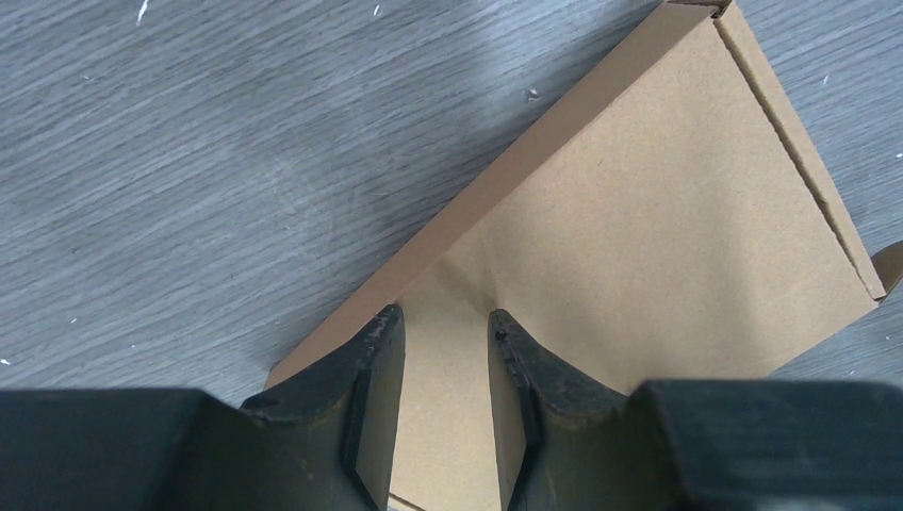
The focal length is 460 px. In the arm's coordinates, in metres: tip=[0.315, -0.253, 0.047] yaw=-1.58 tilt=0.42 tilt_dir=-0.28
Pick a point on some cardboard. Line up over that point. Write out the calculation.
Cardboard: at (650, 229)
Spot straight below the gripper: (441, 302)
Error right in the image ≈ 0.067 m
Error up in the image ≈ 0.026 m
Image right, in the arm's axes = (cos(yaw), sin(yaw)) = (cos(-1.58), sin(-1.58)) = (-0.009, -1.000)
Image up, in the arm's axes = (-sin(yaw), cos(yaw)) = (1.000, -0.009)
Move = error right × image right + error up × image up = 0.067 × (-0.009, -1.000) + 0.026 × (1.000, -0.009) = (0.025, -0.067) m
Target = tip + move = (0.315, -0.253) + (0.025, -0.067) = (0.340, -0.320) m
Distance to move = √(0.025² + (-0.067)²) = 0.072 m
Lined up before moving (within 0.02 m)? 0.072 ≥ 0.02, so no
